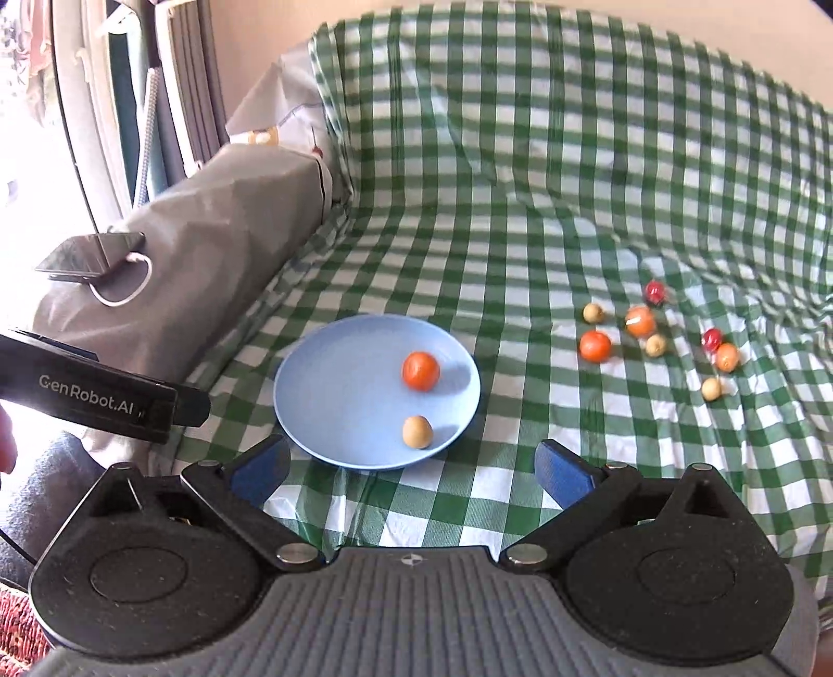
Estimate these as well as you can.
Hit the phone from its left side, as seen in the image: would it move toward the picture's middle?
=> yes
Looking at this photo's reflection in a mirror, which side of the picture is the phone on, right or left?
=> right
